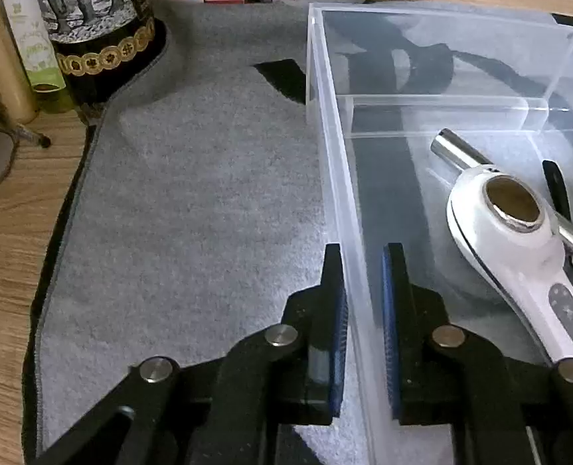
- point (x=546, y=300) depth from viewpoint: 0.14 m
- point (x=182, y=115) depth from viewpoint: 0.23 m
- point (x=284, y=136) depth from viewpoint: 0.22 m
- point (x=139, y=92) depth from viewpoint: 0.22 m
- point (x=571, y=295) depth from viewpoint: 0.14 m
